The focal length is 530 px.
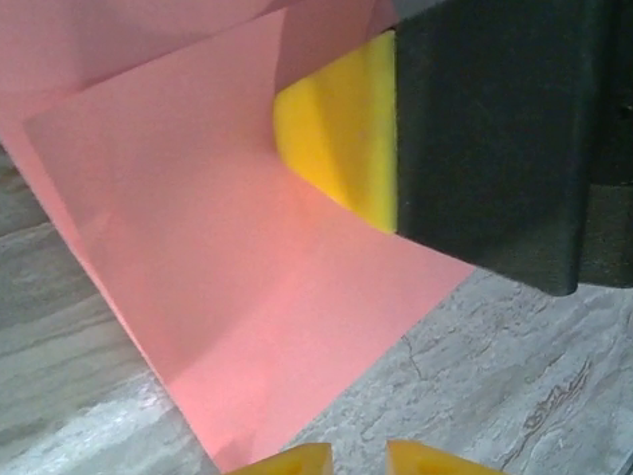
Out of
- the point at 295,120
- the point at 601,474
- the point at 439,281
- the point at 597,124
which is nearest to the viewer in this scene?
the point at 597,124

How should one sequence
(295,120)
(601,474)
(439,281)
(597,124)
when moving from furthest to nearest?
(601,474)
(439,281)
(295,120)
(597,124)

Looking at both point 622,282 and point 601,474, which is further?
point 601,474

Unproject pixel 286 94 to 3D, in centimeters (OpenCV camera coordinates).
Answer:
(-0.6, -3.0, 11.4)

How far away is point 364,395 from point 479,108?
0.094 m

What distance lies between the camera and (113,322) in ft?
0.356

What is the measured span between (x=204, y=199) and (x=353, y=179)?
0.035m

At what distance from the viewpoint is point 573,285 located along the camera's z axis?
0.091 m

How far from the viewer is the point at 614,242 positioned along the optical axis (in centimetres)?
9.2

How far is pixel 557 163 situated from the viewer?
0.084 metres

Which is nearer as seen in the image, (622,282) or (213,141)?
(622,282)

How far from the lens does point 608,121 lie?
0.086 meters

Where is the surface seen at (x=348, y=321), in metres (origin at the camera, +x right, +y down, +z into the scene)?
(0.009, 0.023, 0.143)

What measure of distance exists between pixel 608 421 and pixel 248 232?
0.225m

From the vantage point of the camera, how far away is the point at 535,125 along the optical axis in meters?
0.084

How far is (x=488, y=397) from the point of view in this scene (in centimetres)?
18.7

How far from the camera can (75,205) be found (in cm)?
10.2

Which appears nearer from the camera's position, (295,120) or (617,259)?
(617,259)

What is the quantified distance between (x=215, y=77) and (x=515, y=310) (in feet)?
0.443

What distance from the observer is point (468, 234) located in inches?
3.69

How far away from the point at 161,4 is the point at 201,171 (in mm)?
33

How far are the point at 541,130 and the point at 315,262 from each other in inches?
2.65

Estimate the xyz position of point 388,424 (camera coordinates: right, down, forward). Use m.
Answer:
(0.022, 0.058, 0.158)
